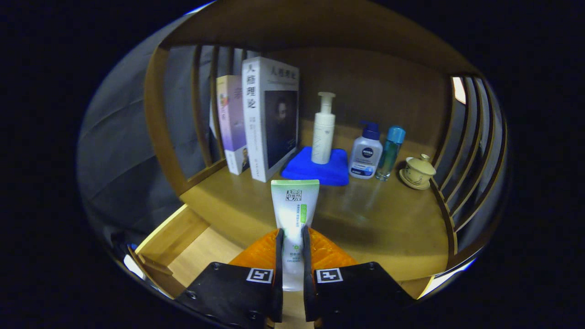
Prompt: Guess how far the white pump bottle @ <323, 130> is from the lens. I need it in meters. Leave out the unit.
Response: 0.294

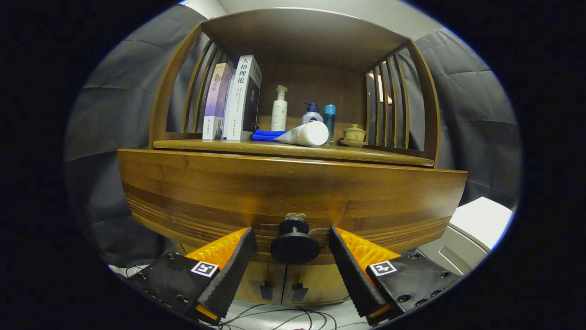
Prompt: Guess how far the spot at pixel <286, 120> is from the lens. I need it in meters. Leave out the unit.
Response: 0.535

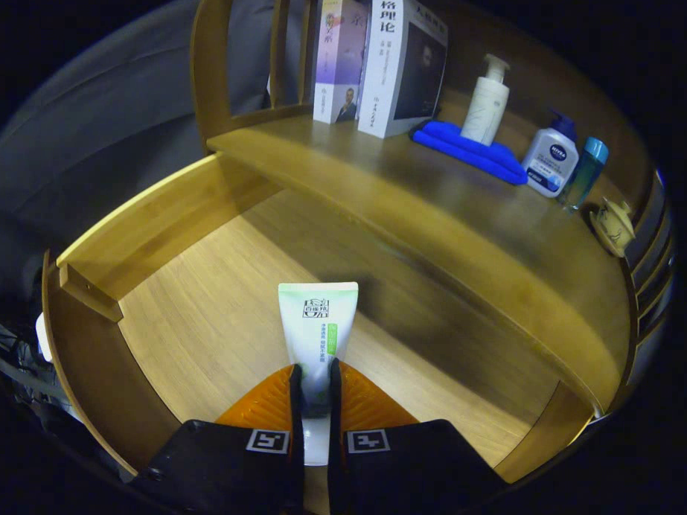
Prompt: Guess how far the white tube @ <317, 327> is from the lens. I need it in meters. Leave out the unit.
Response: 0.135

